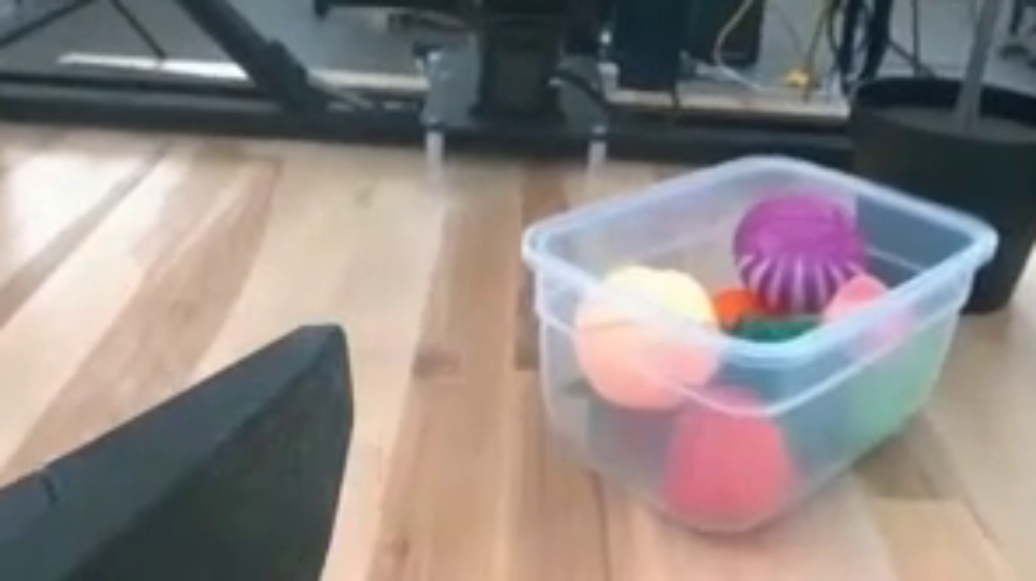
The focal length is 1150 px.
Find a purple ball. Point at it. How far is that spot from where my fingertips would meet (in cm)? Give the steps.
Where the fingertips would meet: pixel (718, 361), depth ~ 10.9 cm
Purple ball: pixel (796, 243), depth ~ 46.8 cm
Ahead = object depth - fingertip depth = 46.8 - 10.9 = 35.9 cm
Right of the fingertips ~ 6.6 cm
Down from the fingertips ~ 1.3 cm
Straight-line distance = sqrt(ahead**2 + right**2 + down**2) = sqrt(35.9**2 + 6.6**2 + 1.3**2) = 36.5 cm
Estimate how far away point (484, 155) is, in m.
0.747
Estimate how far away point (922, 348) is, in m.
0.427
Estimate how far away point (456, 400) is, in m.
0.463
